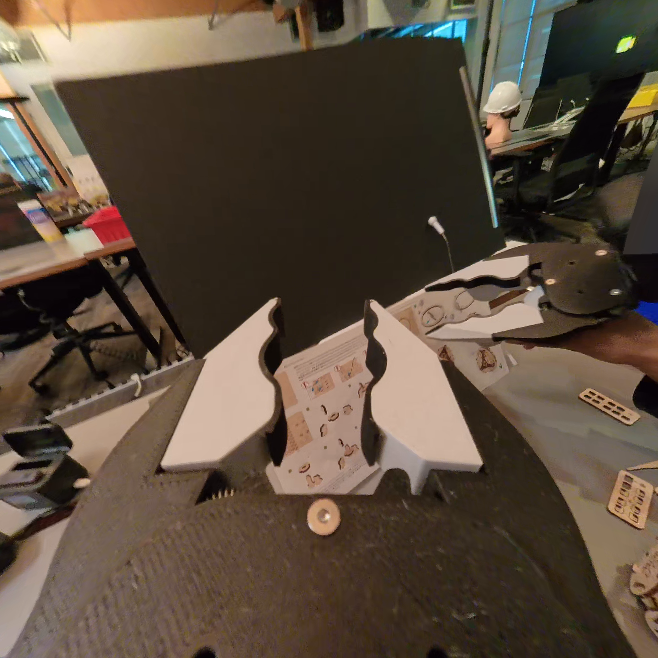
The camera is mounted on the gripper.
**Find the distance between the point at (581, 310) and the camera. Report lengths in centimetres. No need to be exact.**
22 cm.

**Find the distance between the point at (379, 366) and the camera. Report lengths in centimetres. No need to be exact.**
10 cm.

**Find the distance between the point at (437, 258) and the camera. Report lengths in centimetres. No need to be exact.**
38 cm.

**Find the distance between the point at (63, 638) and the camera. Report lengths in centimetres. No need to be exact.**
4 cm.

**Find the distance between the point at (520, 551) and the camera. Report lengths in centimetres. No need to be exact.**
5 cm.

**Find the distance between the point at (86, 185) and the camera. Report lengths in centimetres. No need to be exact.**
324 cm.

